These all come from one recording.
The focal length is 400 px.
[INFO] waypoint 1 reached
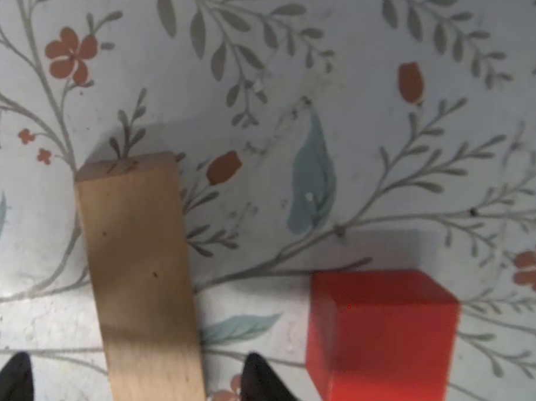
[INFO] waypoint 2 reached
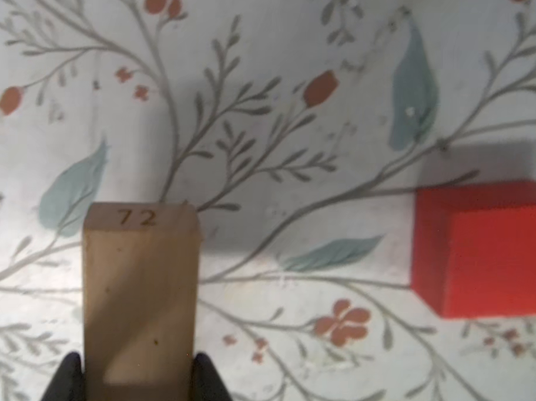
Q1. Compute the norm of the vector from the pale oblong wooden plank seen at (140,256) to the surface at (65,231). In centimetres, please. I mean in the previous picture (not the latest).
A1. 2.5 cm.

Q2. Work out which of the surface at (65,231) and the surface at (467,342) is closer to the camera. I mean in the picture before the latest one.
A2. The surface at (65,231).

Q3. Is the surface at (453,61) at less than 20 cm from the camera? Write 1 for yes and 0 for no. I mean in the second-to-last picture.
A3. 1

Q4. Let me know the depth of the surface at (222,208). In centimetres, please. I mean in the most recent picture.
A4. 11.9 cm.

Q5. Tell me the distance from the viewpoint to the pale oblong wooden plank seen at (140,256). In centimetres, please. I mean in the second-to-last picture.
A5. 9.3 cm.

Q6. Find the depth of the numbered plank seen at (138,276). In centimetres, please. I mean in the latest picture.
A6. 8.0 cm.

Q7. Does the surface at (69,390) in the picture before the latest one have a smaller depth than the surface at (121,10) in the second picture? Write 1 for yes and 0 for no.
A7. 0

